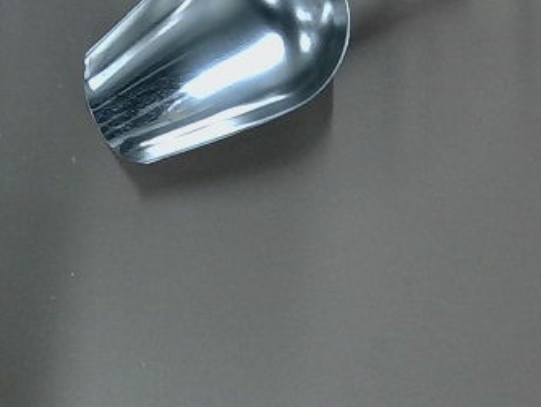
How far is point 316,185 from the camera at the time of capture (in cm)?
42.2

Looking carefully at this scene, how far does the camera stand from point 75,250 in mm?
401

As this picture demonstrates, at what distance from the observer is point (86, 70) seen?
1.297 feet

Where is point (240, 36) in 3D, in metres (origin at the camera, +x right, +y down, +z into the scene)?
(-0.016, -0.089, 0.397)

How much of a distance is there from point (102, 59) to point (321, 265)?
163 mm

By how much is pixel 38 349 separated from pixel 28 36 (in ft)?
0.570

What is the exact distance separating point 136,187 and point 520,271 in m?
0.215

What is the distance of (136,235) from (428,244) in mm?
160

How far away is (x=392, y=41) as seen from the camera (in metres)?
0.435

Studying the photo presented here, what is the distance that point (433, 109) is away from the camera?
0.434 meters

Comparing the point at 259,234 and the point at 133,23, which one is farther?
the point at 259,234

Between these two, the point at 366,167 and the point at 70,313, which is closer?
the point at 70,313

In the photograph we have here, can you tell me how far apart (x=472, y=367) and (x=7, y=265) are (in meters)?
0.257

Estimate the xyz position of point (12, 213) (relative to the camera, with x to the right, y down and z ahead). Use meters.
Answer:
(-0.141, 0.006, 0.398)

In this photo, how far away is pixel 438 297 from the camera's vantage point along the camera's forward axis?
1.397 feet

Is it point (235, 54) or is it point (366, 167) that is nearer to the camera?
point (235, 54)

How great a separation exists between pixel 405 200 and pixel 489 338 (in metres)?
0.086

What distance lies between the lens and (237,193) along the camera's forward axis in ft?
1.364

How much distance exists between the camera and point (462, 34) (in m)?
0.440

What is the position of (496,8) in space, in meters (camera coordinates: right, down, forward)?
(0.129, -0.112, 0.444)

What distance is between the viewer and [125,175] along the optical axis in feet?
1.341
